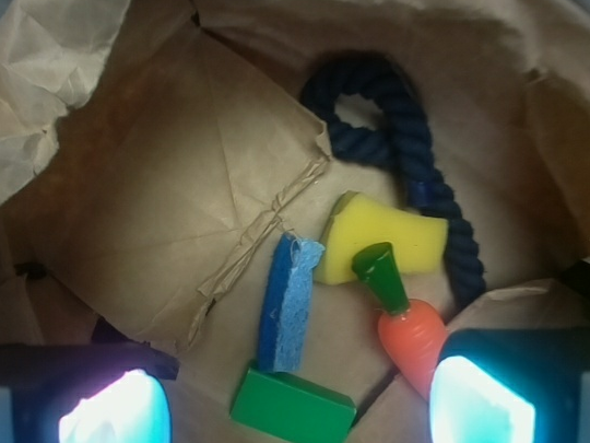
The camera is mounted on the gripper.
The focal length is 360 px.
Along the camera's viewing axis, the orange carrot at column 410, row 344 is sixteen centimetres out.
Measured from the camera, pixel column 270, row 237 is nineteen centimetres away.
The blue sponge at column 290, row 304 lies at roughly sixteen centimetres from the camera.
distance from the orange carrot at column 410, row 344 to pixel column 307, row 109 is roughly twelve centimetres
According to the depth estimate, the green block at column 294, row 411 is eighteen centimetres from the camera.
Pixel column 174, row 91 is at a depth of eighteen centimetres.
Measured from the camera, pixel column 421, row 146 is sixteen centimetres away.
